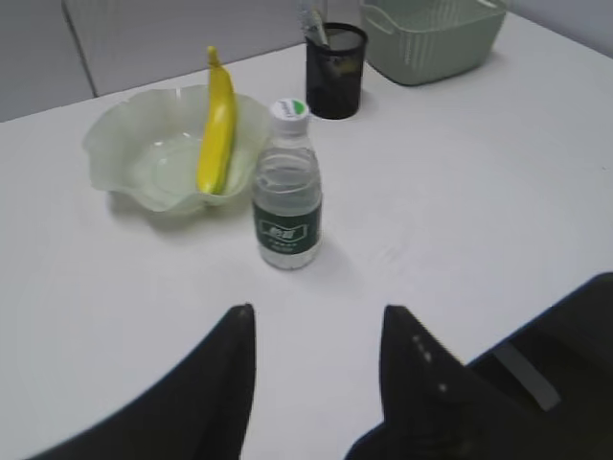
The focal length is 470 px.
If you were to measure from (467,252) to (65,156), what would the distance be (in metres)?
0.48

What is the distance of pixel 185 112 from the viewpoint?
595mm

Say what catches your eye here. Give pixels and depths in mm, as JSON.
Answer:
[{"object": "bottle", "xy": [288, 187], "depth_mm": 387}, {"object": "plate", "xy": [120, 154], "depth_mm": 536}]

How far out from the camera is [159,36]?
671 millimetres

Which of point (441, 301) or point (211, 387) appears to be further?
point (441, 301)

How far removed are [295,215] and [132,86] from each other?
1.380 ft

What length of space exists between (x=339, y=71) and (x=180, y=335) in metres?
0.38

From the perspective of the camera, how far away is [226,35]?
728 mm

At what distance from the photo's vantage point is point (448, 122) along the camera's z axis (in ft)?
2.14

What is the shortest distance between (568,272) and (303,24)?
0.44 metres

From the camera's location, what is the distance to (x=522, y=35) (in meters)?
0.85

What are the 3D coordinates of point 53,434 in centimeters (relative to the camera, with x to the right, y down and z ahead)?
(-18.5, 16.2, 34.7)

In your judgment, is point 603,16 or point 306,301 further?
point 603,16

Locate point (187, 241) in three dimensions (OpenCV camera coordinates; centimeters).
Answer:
(-12.2, 3.0, 48.2)

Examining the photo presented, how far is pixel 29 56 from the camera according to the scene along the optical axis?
1.949 ft

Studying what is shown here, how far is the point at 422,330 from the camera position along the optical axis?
0.10m

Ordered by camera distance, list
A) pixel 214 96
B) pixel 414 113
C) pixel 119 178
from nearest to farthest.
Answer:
pixel 119 178, pixel 214 96, pixel 414 113

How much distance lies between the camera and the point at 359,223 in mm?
509
